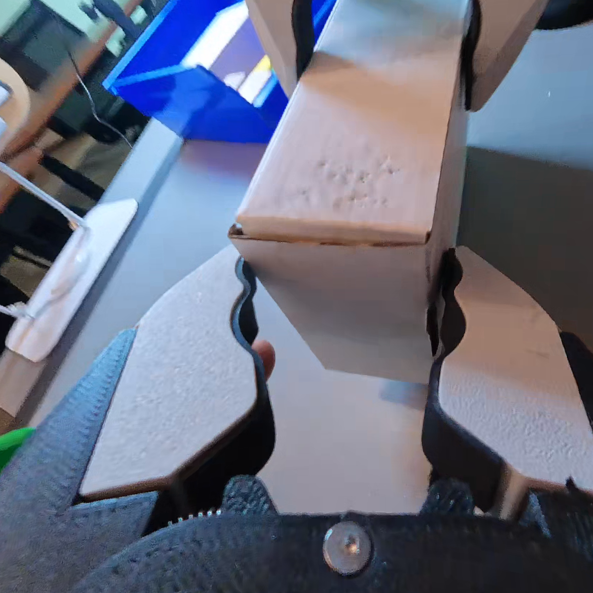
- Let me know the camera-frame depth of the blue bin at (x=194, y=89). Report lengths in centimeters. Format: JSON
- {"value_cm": 35.7}
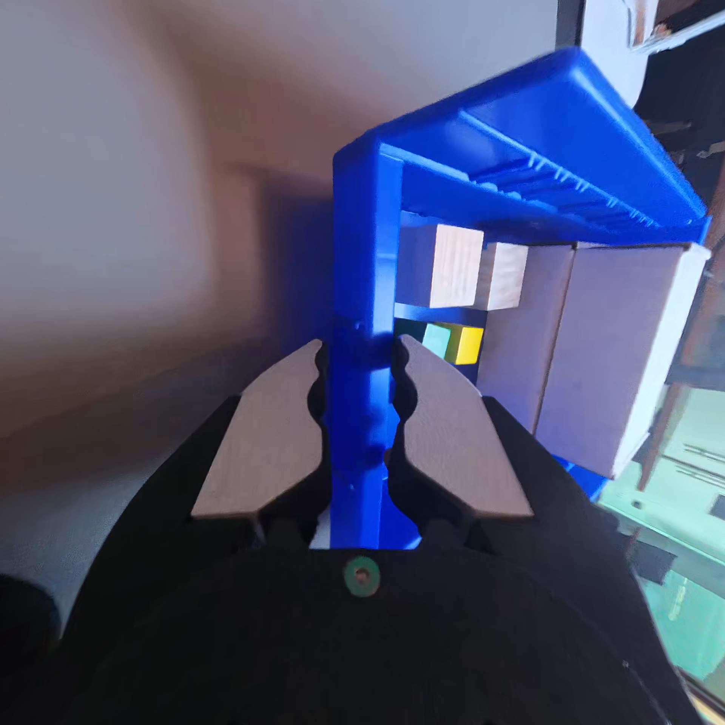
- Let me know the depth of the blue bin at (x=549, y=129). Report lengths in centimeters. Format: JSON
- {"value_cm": 9.1}
